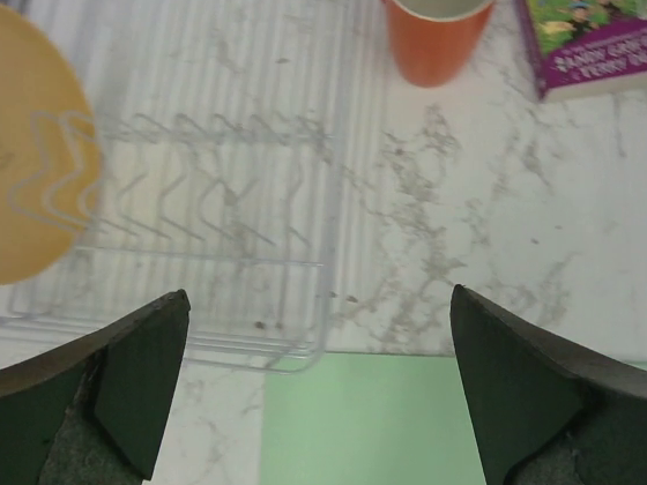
Query: Give me the range from the camera to the tan-yellow plate located at (5,163). Answer in a sentence.
Result: The scene depth at the tan-yellow plate located at (5,163) is 13.6 inches.
Query: What is the distance between the camera and pixel (297,151)? Tell me briefly.
Result: The depth of pixel (297,151) is 16.1 inches.
Query: What distance separates pixel (191,76) from the camera? Answer in a sentence.
Result: Seen from the camera, pixel (191,76) lies at a depth of 17.4 inches.
Query: Where along the depth axis is pixel (185,64), counting from the camera? Tell me briefly.
Result: The photo places pixel (185,64) at a depth of 17.6 inches.
Query: How far from the tan-yellow plate located at (5,163) is pixel (5,299)? Answer in a sentence.
Result: The direct distance between pixel (5,299) and the tan-yellow plate located at (5,163) works out to 5.6 inches.
Query: If you stretched a string from pixel (297,151) straight to pixel (486,43), how long would it be? Tell me briefly.
Result: Between pixel (297,151) and pixel (486,43), the distance is 7.8 inches.
Query: Work out how far pixel (459,234) is from the camera's viewpoint. Answer in a sentence.
Result: Relative to the camera, pixel (459,234) sits at a depth of 14.7 inches.
Query: Estimate how far pixel (459,234) lies from pixel (413,397) in the physical scene. Answer in a sentence.
Result: The actual distance between pixel (413,397) and pixel (459,234) is close to 5.3 inches.
